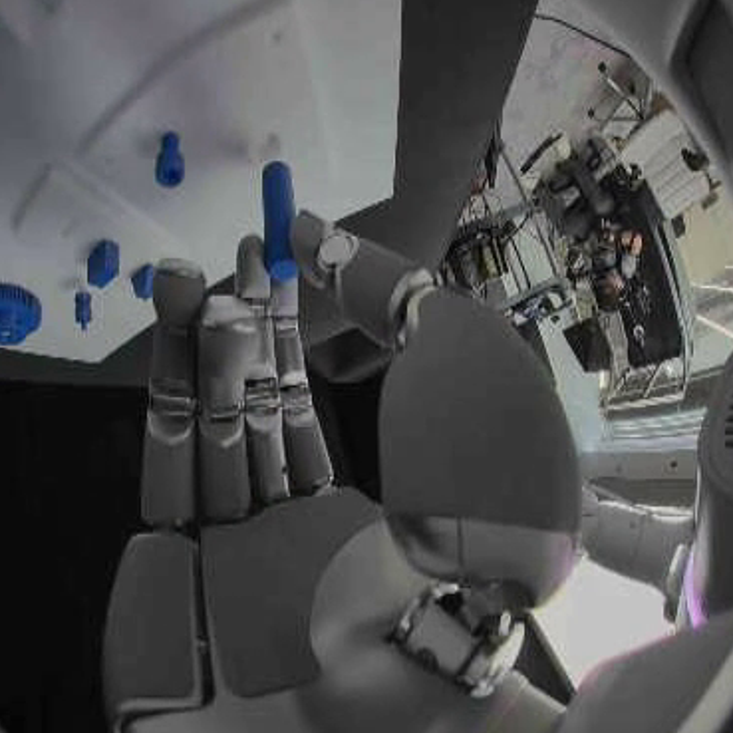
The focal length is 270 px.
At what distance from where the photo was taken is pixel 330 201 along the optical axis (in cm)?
19.1

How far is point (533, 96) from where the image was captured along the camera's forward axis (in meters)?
1.037

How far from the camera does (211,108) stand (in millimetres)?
82

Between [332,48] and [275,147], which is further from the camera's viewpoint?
[275,147]

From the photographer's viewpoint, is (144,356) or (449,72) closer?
(449,72)

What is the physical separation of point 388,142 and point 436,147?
55 mm

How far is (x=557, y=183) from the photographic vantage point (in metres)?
1.715

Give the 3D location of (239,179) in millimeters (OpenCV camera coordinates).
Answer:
(-73, -88, 129)

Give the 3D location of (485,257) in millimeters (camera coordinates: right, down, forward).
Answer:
(646, -452, 1309)

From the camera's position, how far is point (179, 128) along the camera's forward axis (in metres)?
0.081

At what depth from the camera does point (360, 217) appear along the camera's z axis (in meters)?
0.235

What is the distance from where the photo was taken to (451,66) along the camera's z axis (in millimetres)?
118

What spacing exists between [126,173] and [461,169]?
0.266 metres

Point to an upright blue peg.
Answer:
[279,217]

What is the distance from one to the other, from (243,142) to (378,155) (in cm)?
9.7

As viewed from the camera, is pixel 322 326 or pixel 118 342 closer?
pixel 118 342

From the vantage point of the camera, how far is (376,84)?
0.112 meters

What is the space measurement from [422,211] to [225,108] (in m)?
0.225
